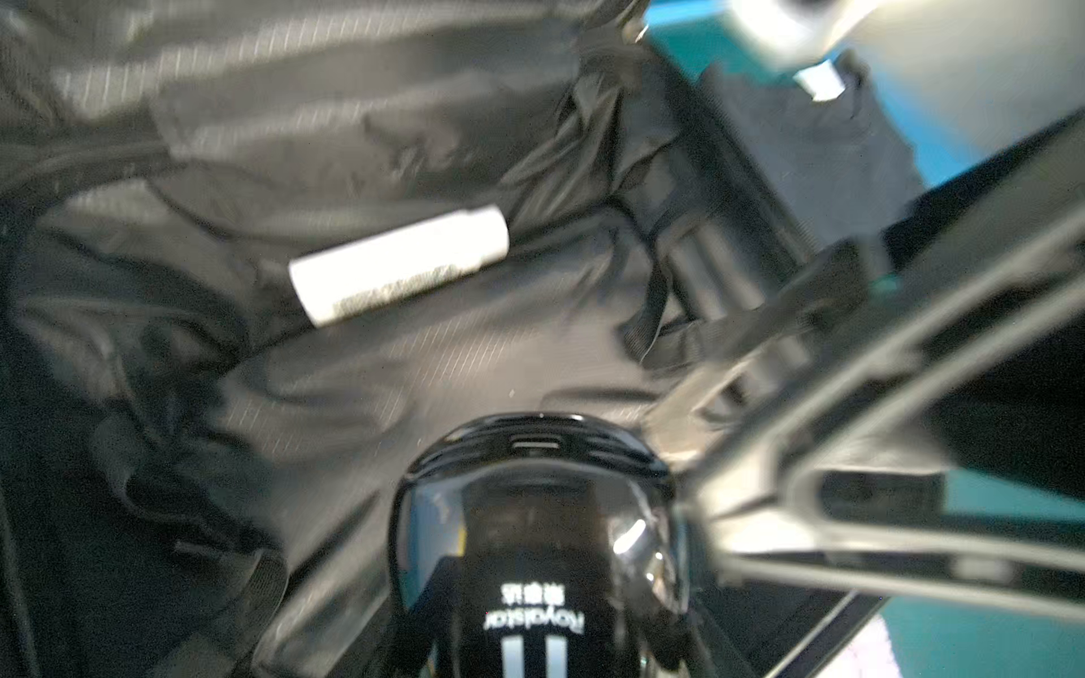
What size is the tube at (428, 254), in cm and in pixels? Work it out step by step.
Physical span ~ 13.7 cm
Edge pixels: (296, 296), (507, 230)
Span in the image = sqrt((507 - 296)**2 + (296 - 230)**2) = 221 px
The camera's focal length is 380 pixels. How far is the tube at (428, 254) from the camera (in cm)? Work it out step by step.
Distance = focal length * physical span / span in the image = 380 * 13.7 / 221 = 23.6 cm
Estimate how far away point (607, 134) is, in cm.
26.7
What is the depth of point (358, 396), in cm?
22.9
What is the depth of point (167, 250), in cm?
18.8
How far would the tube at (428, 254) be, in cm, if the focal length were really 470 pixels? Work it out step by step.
Distance = focal length * physical span / span in the image = 470 * 13.7 / 221 = 29.1 cm
